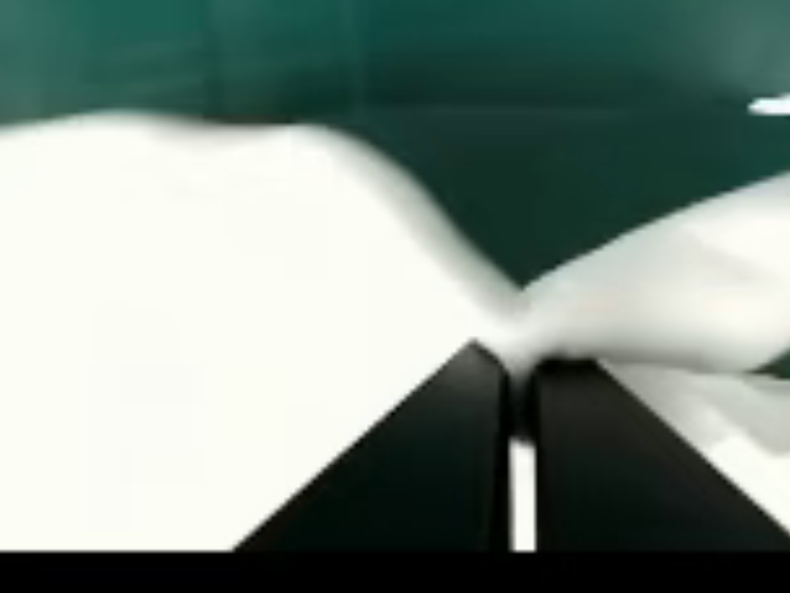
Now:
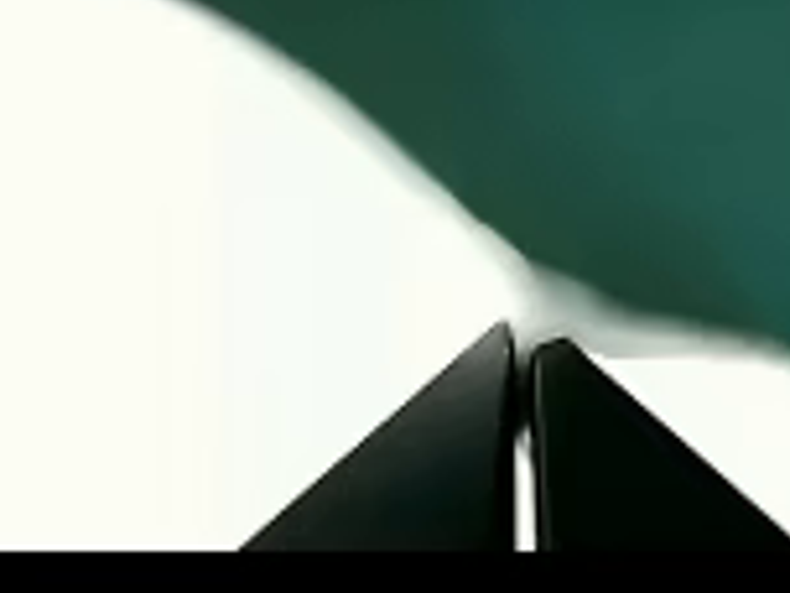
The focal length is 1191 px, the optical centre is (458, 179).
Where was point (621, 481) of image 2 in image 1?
on the gripper
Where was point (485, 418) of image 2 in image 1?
on the gripper
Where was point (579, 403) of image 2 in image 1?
on the gripper
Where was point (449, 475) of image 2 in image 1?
on the gripper
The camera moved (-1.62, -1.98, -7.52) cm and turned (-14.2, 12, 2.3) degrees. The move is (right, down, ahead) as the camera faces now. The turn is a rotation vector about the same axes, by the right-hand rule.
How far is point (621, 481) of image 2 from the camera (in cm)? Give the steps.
Same point in image 1: it moves with the camera, so can't triangulate
Depth by eye ≈ 11.5 cm
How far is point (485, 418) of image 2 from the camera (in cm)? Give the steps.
Same point in image 1: it moves with the camera, so can't triangulate
Depth by eye ≈ 13.3 cm
